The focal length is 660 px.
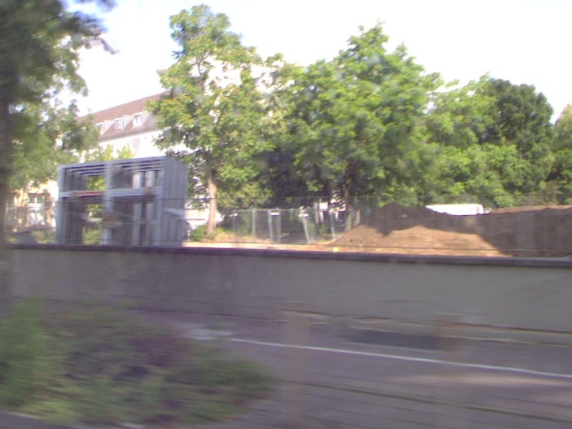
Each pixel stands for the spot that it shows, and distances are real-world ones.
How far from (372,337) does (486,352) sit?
1366 millimetres

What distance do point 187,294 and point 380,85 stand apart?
1108 inches

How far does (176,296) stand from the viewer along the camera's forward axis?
10.3 m

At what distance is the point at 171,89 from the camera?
3948 centimetres

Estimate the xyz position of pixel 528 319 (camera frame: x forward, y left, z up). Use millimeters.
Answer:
(8110, -2798, -1175)

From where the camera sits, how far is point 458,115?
6807 centimetres

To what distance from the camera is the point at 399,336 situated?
28.3 feet

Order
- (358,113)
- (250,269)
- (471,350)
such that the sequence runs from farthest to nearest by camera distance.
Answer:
(358,113)
(250,269)
(471,350)

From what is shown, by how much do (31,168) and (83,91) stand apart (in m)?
5.44

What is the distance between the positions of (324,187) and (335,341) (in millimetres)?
43240

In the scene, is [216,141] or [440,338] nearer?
[440,338]

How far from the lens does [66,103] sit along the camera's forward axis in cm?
3342

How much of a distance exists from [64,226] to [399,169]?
29300mm

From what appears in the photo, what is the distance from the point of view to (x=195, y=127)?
39.9 metres

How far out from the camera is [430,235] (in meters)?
26.0

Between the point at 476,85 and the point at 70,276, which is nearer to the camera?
the point at 70,276

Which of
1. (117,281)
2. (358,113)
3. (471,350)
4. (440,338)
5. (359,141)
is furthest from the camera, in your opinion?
(359,141)

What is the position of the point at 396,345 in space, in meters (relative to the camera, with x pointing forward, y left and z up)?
(8.11, -1.30, -1.51)

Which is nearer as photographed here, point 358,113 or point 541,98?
point 358,113

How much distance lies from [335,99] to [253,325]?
3248 centimetres

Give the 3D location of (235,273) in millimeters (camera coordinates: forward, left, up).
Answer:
(9797, 774, -841)

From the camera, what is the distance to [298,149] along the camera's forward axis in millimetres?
45199

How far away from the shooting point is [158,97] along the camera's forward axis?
134 ft
